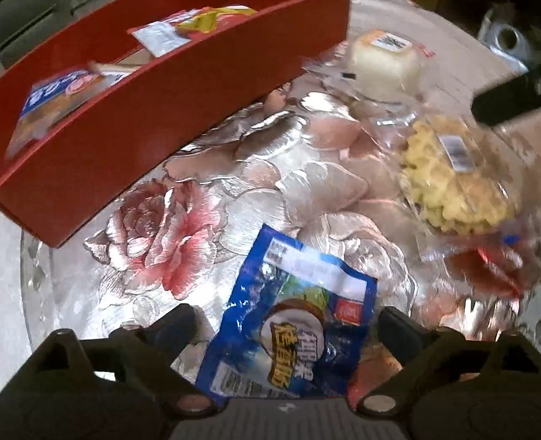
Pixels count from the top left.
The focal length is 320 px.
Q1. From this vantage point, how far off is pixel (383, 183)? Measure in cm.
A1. About 18.3 cm.

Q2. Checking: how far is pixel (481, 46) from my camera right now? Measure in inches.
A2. Roughly 10.5 in.

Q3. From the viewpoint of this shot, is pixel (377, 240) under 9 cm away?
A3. No.

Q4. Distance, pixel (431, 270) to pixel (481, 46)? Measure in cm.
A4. Just about 30.2 cm.

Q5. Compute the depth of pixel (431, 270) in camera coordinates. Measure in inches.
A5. That's 6.2 in.

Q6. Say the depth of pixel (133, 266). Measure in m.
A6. Maybe 0.166 m.

